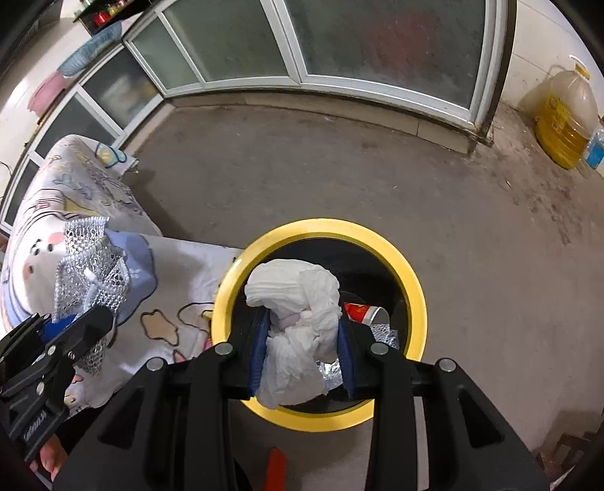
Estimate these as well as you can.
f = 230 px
Q1. Seen from the camera, which is farther off, point (497,236) or the yellow-rimmed black bin located at (411,272)?
A1. point (497,236)

Q2. Not the pixel distance, the real one: how far is point (309,358) from the yellow-rimmed black bin located at (411,272), in millimeters? Leave out the unit.
A2. 200

Q3. Relative to the camera, is point (333,54) farther off than point (371,372)?
A3. yes

Q4. From where the camera stands, is point (361,71) or point (309,358) closer?
A4. point (309,358)

Q5. So how far away from us is point (252,388) in this picture, in millimeters? Leave out the unit.
A5. 66

